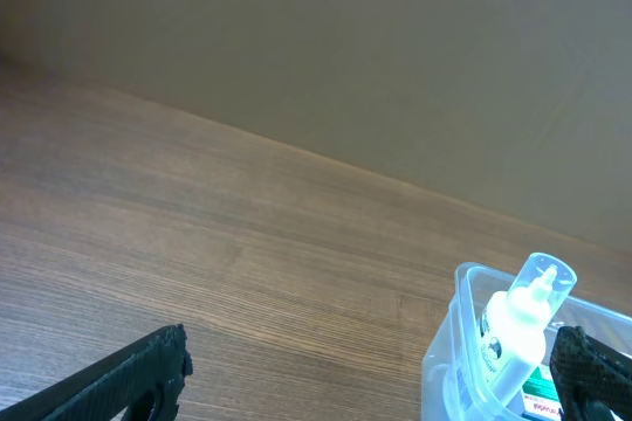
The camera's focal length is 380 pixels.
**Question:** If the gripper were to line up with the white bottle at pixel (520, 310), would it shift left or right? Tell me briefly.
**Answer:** right

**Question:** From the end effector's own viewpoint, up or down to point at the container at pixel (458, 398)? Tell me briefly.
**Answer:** Looks like down.

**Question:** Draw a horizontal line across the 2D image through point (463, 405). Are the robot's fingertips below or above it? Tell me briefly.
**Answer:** The robot's fingertips appear above point (463, 405) in the 2D image.

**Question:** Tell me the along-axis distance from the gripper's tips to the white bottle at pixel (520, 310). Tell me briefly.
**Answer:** The white bottle at pixel (520, 310) is 107 mm ahead.

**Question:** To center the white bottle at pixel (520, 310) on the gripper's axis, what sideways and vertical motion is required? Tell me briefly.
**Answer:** Go 89 mm to the right and 81 mm down.

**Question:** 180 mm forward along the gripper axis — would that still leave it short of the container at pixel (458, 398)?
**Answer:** no

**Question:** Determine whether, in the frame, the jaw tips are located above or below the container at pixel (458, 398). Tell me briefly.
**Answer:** In the frame, the jaw tips are above the container at pixel (458, 398).

